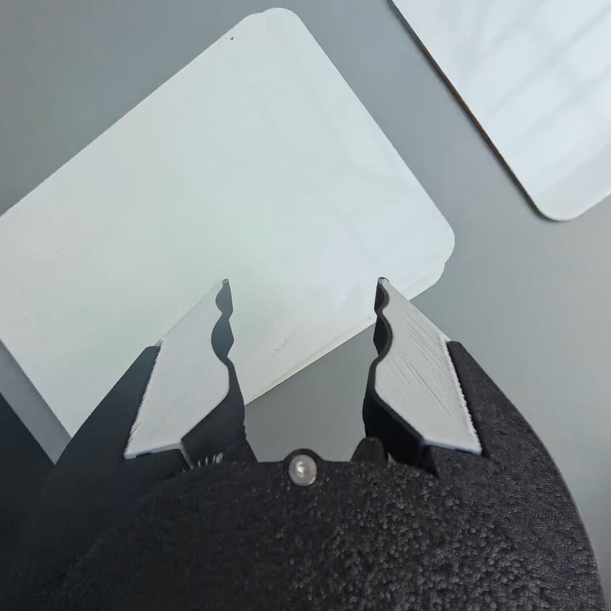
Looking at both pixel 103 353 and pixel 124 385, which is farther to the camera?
pixel 103 353

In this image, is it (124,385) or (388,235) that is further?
(388,235)

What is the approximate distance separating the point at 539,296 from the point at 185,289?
0.899 ft

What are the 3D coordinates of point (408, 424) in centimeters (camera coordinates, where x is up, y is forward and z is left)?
(-3.0, 6.4, -2.6)

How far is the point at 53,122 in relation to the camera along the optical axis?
0.687ft

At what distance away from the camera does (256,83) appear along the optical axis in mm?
195

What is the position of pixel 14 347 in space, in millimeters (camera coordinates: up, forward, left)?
(-34, 212, 241)

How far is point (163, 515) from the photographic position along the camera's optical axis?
45 mm

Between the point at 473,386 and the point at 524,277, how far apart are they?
6.92 inches

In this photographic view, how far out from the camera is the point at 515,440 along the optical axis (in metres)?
0.061

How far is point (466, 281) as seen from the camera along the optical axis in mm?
198

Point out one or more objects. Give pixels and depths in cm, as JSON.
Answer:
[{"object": "matte white board", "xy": [214, 198], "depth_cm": 19.9}]

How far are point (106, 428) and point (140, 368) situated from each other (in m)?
0.020

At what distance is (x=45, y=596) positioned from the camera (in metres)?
0.040

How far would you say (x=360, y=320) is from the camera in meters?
0.197

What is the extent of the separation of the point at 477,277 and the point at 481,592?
202mm

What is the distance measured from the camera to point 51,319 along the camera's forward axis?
0.208 meters

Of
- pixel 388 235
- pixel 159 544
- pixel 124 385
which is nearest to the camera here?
pixel 159 544
